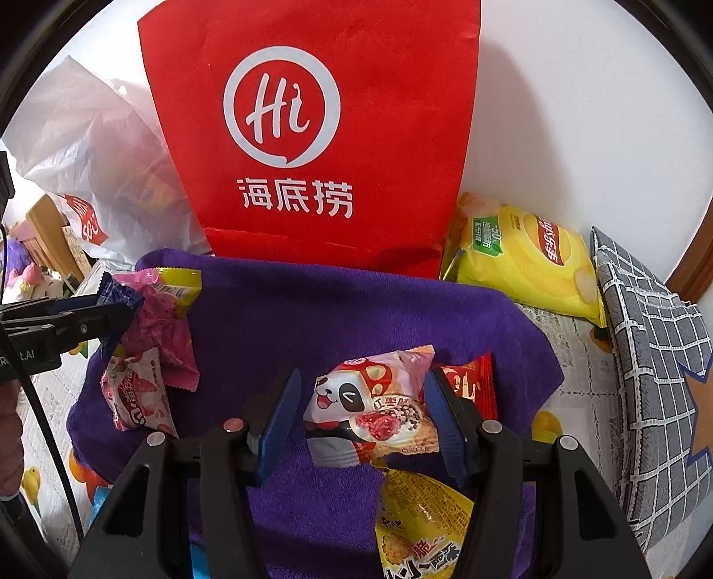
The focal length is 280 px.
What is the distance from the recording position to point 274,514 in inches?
4.95

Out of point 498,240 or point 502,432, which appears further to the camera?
point 498,240

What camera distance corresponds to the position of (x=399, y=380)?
0.120 meters

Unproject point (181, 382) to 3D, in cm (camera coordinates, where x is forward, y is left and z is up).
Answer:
(16.9, 13.6, -6.0)

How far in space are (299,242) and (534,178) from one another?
9.86 inches

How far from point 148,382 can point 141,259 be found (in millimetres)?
139

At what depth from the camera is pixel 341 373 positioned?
4.87 inches

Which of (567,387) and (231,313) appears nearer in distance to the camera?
(567,387)

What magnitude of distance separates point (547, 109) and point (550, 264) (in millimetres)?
156

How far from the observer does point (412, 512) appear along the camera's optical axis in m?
0.082

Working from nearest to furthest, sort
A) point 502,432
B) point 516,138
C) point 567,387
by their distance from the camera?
1. point 502,432
2. point 567,387
3. point 516,138

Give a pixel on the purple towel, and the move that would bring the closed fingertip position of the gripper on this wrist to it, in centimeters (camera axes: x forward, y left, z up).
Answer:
(312, 311), offset (9.0, 4.1, 2.9)

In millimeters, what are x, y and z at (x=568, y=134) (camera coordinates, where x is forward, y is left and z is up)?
(178, -208, 170)

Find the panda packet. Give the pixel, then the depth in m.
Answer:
[370,410], 0.104 m

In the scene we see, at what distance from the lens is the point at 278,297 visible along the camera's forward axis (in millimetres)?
223

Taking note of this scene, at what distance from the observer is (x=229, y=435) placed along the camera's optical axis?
0.207 feet

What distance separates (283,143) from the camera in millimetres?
148

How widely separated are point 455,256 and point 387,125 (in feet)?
0.394

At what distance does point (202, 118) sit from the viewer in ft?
0.451

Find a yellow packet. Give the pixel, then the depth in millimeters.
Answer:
(419, 526), 80 millimeters

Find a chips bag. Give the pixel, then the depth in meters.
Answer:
(522, 258), 0.204 meters

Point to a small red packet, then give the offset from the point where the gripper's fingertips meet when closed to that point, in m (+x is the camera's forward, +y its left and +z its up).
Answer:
[468,383], offset (0.021, -0.062, -0.011)

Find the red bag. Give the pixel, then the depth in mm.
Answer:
(312, 133), 139 mm
